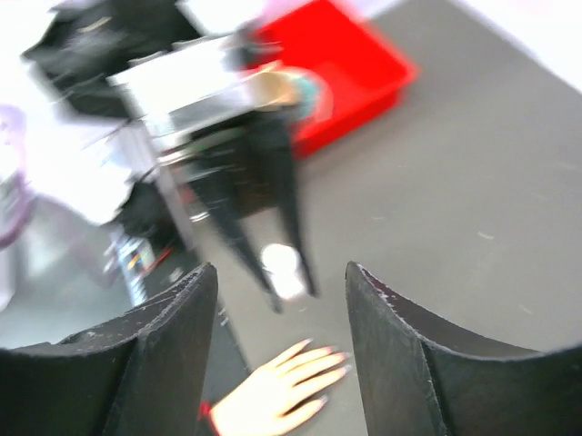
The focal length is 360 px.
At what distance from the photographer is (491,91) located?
2.058 ft

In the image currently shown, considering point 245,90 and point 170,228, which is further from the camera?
point 170,228

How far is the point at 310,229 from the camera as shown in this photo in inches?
23.05

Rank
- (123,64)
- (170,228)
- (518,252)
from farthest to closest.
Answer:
(170,228) > (518,252) > (123,64)

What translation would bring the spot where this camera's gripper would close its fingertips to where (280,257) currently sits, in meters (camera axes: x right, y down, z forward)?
(-0.003, 0.003, 0.075)

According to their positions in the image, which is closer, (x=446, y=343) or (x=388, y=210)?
(x=446, y=343)

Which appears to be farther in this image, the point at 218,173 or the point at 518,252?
the point at 518,252

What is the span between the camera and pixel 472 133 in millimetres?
599

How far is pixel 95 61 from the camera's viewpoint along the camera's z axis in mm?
236

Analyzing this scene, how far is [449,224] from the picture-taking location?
1.782 feet

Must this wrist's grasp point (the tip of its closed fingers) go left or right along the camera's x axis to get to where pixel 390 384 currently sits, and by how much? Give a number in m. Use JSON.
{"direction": "right", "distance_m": 0.027}

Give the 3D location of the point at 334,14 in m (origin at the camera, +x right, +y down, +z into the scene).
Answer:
(0.088, -0.420, 0.720)

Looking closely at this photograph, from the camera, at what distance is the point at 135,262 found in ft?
2.025

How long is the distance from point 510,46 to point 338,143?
37.7 centimetres

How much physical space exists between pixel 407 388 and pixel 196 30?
211mm

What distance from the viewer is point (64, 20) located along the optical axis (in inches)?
9.69

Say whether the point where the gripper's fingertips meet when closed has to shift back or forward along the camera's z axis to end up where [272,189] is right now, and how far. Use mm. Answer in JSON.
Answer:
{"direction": "forward", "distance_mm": 61}

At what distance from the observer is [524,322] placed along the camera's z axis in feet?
1.537

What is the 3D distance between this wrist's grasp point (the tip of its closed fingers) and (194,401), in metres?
0.059

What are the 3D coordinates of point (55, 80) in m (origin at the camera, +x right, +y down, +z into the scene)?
(-0.161, -0.096, 0.241)

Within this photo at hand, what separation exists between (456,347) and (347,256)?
490 millimetres

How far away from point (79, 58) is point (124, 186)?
0.930 feet

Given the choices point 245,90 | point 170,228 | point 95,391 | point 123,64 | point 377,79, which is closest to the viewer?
point 95,391

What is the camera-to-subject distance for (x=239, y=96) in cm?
14.7

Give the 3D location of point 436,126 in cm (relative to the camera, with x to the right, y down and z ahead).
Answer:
(25.5, -16.5, 61.9)

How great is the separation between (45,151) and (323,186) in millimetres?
398

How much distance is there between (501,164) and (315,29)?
46.3 centimetres
